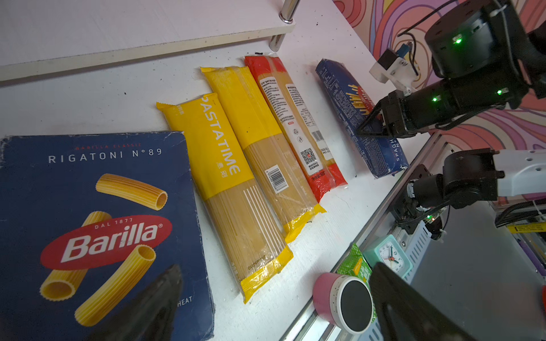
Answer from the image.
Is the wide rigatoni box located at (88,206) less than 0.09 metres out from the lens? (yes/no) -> no
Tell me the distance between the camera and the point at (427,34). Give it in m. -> About 0.246 metres from the camera.
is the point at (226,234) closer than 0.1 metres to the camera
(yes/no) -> no
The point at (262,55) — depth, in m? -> 0.375 metres, roughly.
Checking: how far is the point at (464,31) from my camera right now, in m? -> That's 0.209 metres.
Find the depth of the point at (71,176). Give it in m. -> About 0.171 metres.
